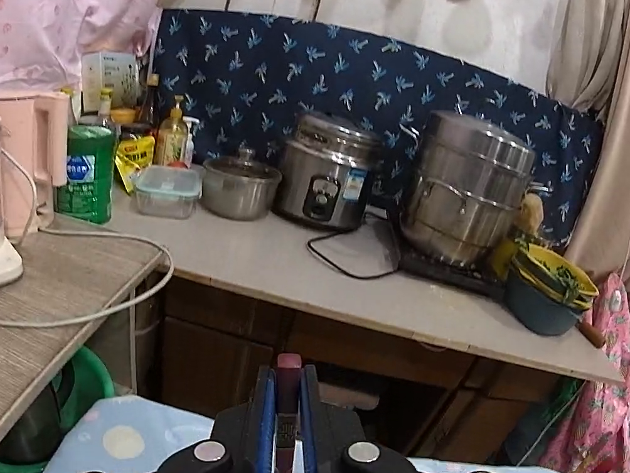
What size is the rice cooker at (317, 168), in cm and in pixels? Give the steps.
True size: about 22.1 cm
Edges: (282, 159), (372, 184)
Size in the image = sqrt((372 - 282)^2 + (184 - 159)^2) = 93 px
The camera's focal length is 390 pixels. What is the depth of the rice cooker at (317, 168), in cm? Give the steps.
Distance = focal length * true size / size in the image = 390 * 22.1 / 93 = 92.7 cm
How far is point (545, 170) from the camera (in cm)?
95.2
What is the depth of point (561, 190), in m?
0.924
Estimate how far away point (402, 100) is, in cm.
98.4
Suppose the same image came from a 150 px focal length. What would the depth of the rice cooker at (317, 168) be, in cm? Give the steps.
Distance = focal length * true size / size in the image = 150 * 22.1 / 93 = 35.6 cm
